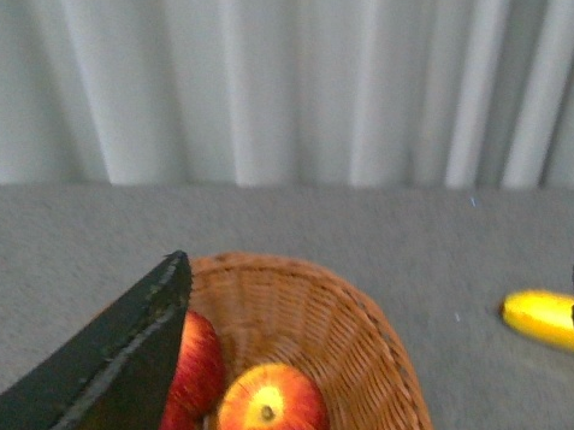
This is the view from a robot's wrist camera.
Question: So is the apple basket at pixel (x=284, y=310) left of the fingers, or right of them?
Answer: left

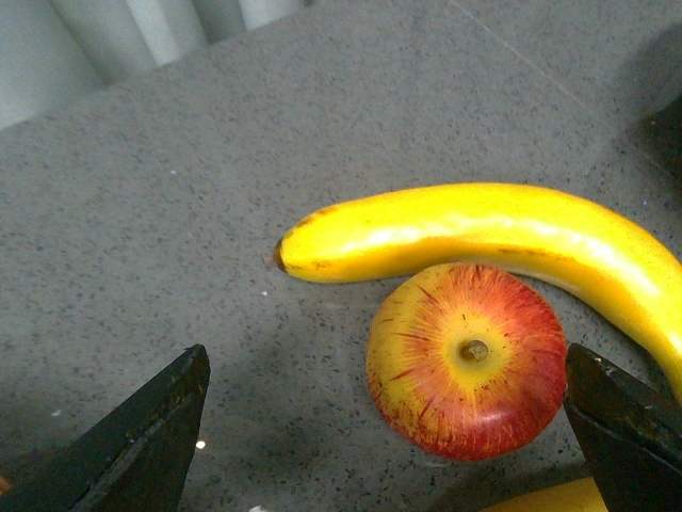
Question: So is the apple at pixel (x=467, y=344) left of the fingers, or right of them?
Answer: right

